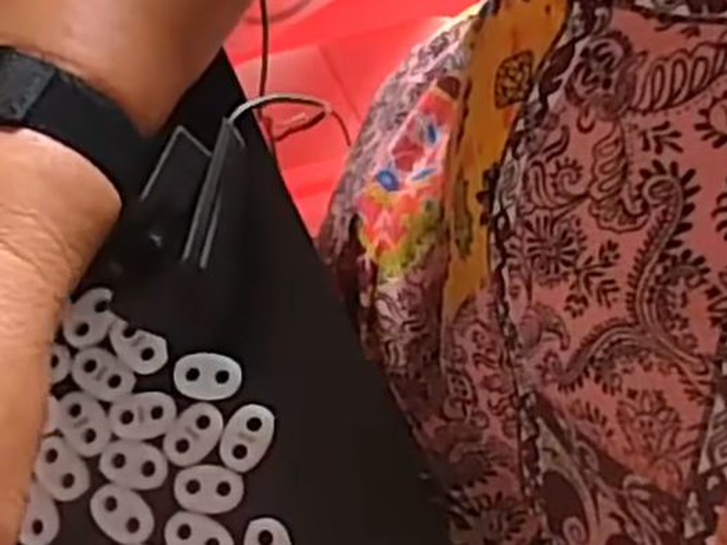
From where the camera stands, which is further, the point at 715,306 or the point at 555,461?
the point at 555,461

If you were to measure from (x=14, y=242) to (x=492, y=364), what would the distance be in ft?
0.489

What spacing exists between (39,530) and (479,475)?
15.0 centimetres

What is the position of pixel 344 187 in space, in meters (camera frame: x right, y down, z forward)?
(-0.009, -0.038, 0.460)

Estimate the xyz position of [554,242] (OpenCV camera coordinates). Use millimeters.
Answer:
(49, -8, 263)

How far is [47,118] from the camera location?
0.867 ft

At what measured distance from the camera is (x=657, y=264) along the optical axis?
9.74 inches

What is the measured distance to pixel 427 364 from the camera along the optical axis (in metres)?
0.380

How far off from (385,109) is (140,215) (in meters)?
0.196

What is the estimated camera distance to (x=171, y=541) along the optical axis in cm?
33.3

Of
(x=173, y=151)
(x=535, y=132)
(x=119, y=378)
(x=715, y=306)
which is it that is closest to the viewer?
(x=715, y=306)

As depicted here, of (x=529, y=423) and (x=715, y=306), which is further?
(x=529, y=423)

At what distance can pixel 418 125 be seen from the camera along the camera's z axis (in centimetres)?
42.6

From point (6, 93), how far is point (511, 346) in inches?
6.18

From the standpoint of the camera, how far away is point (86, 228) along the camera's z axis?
266 mm

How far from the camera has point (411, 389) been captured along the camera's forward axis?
1.232 feet

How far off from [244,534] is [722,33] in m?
0.213

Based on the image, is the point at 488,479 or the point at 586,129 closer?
the point at 586,129

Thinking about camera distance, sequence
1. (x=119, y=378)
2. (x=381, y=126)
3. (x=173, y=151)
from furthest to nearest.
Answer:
(x=381, y=126), (x=119, y=378), (x=173, y=151)

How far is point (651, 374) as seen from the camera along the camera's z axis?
254mm

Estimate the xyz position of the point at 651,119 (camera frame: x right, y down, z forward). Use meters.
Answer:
(0.066, -0.035, 0.237)

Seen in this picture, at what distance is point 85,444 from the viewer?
339mm

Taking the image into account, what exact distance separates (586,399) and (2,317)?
0.493 feet
